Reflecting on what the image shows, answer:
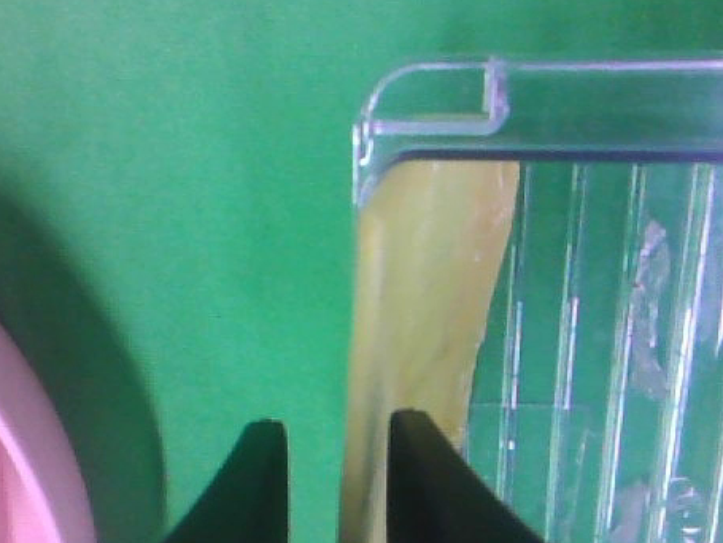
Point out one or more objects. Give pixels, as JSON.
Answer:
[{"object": "yellow cheese slice", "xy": [426, 281]}]

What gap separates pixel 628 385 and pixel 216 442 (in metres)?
0.10

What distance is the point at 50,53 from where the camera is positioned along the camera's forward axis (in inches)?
6.82

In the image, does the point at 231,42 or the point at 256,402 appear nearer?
the point at 231,42

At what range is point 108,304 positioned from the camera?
0.622ft

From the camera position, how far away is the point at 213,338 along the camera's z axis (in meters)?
0.19

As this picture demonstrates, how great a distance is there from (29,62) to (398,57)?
82mm

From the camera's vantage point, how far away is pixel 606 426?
18.2cm

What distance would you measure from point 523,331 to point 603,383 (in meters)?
0.02

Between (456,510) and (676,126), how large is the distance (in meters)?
0.11

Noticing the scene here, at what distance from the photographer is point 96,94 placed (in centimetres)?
17.5

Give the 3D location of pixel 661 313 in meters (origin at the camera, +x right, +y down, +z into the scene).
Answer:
(0.064, 0.009, 0.173)

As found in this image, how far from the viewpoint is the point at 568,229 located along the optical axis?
0.17m

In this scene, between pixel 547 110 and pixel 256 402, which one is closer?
pixel 547 110

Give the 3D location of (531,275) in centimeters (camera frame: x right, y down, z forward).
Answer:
(3.7, 0.1, 17.5)

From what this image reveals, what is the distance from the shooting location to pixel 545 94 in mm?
164

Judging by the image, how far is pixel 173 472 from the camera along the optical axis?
0.661 ft

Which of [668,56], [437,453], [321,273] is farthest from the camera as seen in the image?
[321,273]
